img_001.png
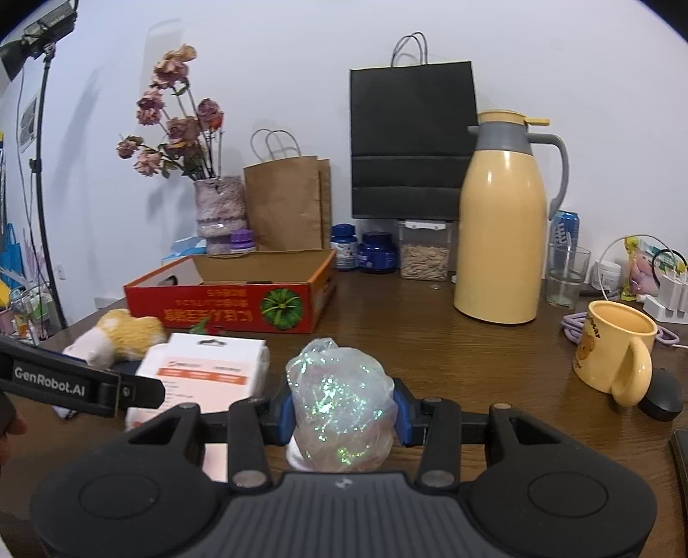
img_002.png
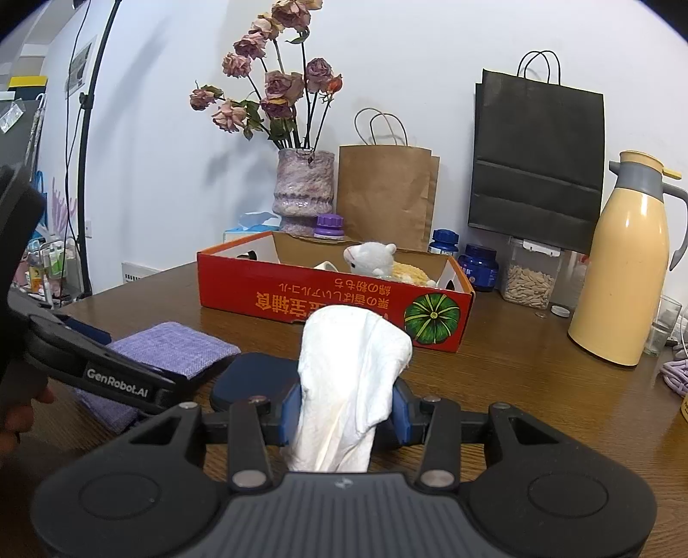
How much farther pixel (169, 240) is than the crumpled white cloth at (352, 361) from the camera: 831 mm.
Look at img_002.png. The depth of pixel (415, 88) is 576 mm.
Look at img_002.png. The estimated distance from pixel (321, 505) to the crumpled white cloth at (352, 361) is 98 mm.
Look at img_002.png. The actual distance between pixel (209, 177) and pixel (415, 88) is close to 632 mm.
